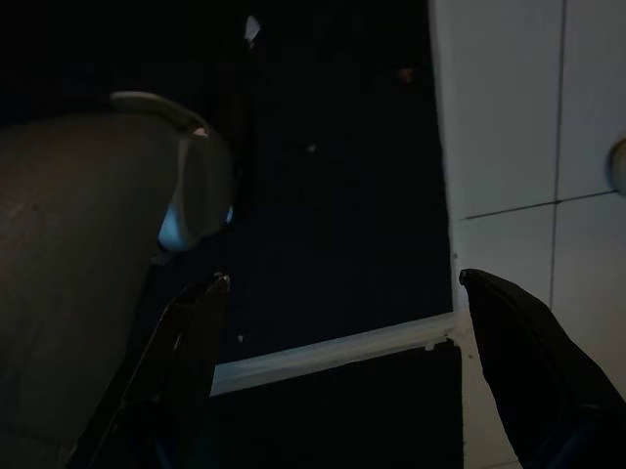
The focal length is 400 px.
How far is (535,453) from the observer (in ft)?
0.245

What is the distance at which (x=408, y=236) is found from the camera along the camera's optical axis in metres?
0.737

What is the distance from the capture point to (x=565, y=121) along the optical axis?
0.704m

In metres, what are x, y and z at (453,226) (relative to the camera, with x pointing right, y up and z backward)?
(0.260, 0.005, -0.731)

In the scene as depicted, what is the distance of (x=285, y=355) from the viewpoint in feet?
2.487

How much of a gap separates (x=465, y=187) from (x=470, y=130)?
3.95 inches

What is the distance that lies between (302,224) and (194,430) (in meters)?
0.625

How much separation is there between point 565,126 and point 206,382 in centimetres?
80.9

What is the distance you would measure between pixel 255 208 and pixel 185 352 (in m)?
0.596

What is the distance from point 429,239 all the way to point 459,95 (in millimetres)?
259

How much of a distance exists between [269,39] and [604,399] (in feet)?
2.080

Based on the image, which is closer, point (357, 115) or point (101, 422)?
point (101, 422)

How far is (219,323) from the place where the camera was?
0.348 feet

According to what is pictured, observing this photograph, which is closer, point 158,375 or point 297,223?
point 158,375

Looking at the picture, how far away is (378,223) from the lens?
721 millimetres

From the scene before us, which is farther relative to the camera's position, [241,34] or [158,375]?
[241,34]

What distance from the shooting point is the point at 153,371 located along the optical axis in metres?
0.071

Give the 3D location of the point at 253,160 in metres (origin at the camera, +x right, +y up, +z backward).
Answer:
(-0.096, 0.111, -0.649)

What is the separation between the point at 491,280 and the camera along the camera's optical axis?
98 millimetres

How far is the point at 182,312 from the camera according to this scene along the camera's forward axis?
0.277 feet

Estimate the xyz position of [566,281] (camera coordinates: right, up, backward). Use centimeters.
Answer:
(50.2, -10.5, -77.9)
